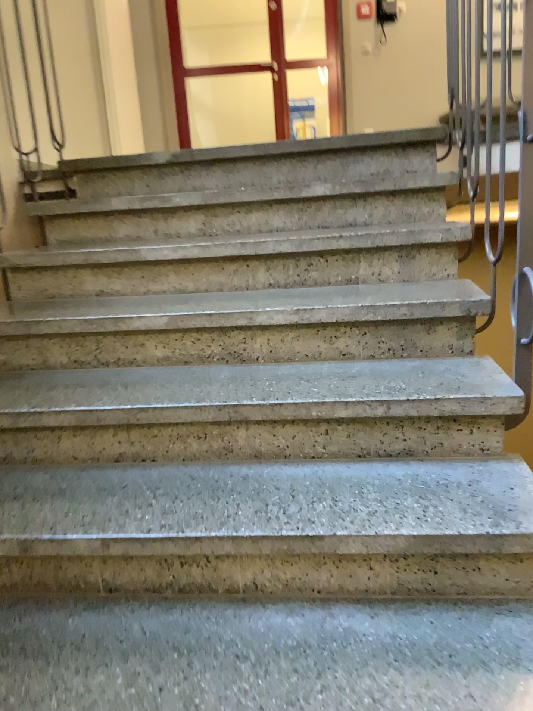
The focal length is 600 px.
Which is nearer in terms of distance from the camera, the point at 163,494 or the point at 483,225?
the point at 163,494

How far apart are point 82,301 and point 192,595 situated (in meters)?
1.07

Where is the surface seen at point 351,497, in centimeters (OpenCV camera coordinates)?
(18, 30, 127)

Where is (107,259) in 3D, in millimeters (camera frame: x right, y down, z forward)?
(-558, -338, 2093)

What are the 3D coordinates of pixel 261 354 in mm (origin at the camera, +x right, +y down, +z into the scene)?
(-13, -3, 1719)

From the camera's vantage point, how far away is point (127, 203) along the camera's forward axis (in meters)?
2.33

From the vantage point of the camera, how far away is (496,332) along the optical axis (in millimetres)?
1683

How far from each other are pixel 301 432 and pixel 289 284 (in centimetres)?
63

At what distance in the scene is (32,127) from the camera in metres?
3.08

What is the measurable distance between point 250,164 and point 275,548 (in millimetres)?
1675

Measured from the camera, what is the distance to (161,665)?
1.08 metres

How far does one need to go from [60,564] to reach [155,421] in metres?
0.38

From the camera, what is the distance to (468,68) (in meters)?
1.90

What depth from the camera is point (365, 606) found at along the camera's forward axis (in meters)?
1.20

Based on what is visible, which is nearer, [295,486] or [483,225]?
[295,486]

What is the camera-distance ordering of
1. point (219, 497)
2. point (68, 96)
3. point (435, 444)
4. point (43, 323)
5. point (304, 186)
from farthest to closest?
point (68, 96), point (304, 186), point (43, 323), point (435, 444), point (219, 497)

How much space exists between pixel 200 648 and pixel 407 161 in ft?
6.14

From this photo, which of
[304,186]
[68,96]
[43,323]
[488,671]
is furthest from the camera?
[68,96]

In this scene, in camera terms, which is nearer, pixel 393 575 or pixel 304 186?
pixel 393 575

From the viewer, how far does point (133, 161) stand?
259 centimetres

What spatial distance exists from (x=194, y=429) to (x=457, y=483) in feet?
2.07

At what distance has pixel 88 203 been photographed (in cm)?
238

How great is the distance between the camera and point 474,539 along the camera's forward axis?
3.74 feet
